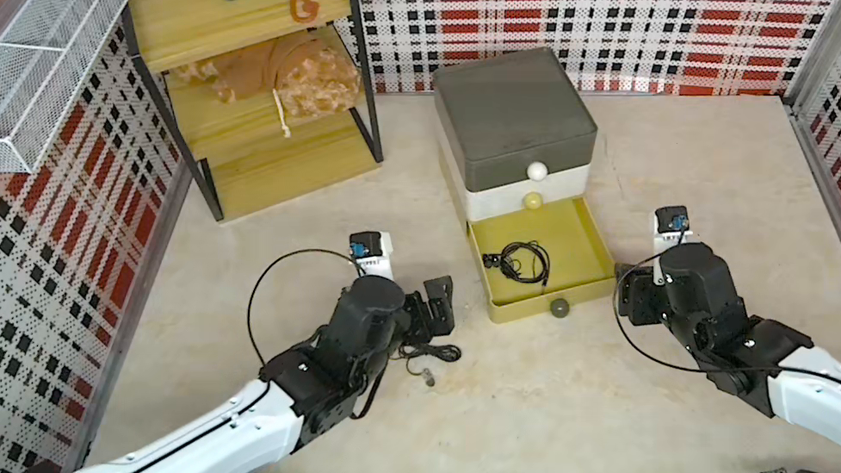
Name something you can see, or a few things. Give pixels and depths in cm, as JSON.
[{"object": "white middle drawer", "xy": [572, 184], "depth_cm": 96.9}, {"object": "wooden three-tier shelf", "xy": [264, 96], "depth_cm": 96.7}, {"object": "orange small toy", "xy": [304, 9], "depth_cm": 87.2}, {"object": "tan plush toy", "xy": [312, 74], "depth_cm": 90.0}, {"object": "white wire mesh basket", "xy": [7, 114], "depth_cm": 70.1}]
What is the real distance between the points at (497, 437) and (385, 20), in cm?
72.6
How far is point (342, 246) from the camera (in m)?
0.725
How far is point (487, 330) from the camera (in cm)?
93.5
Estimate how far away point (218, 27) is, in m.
0.853
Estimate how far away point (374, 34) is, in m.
1.190
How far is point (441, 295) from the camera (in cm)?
75.7
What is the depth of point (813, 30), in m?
1.158
